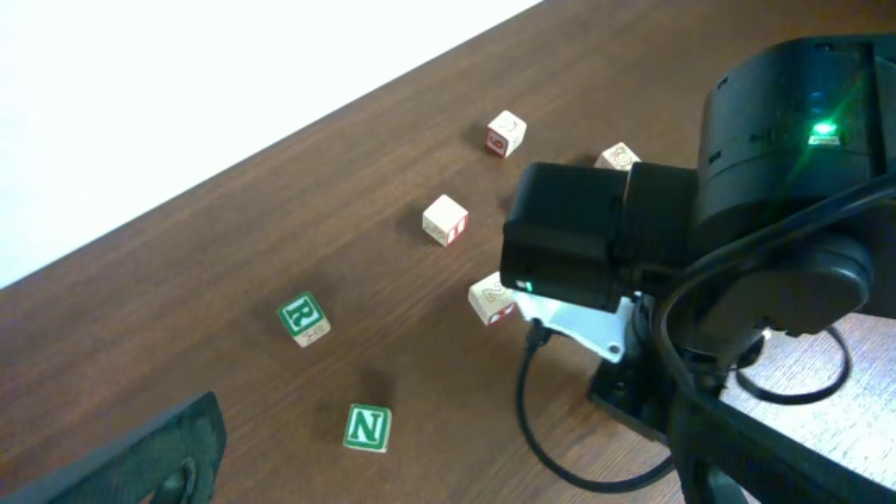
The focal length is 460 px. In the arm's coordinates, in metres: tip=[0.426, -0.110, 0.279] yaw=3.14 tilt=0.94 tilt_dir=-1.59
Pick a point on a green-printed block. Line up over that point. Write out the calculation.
Green-printed block: pixel (368, 427)
Going straight down, the gripper lands at: (439, 470)
Offset right in the picture ≈ -0.052 m
Offset up in the picture ≈ 0.028 m
Picture right, in the arm's axes = (cos(yaw), sin(yaw)) = (cos(3.14), sin(3.14)) = (-1.000, 0.002)
Picture up, in the arm's axes = (-sin(yaw), cos(yaw)) = (-0.002, -1.000)
Move = offset right × picture right + offset up × picture up = -0.052 × (-1.000, 0.002) + 0.028 × (-0.002, -1.000) = (0.052, -0.028) m
Target = tip + move = (0.426, -0.110) + (0.052, -0.028) = (0.478, -0.138) m
Distance to move = √(0.052² + (-0.028)²) = 0.059 m
Lined up before the move (within 0.02 m)? 0.059 ≥ 0.02, so no
